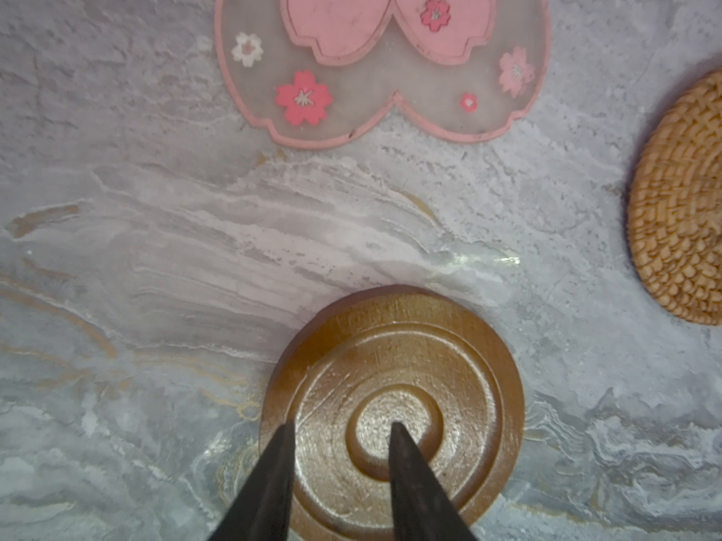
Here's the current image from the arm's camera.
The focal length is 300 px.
Taking x to grow rightward, would the offset dx = x_centre - x_object for the woven rattan disc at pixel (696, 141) be positive or negative?
negative
If one sentence says the woven rattan disc is not left of centre and another says the woven rattan disc is not right of centre, which sentence is correct, the first or the second?
the first
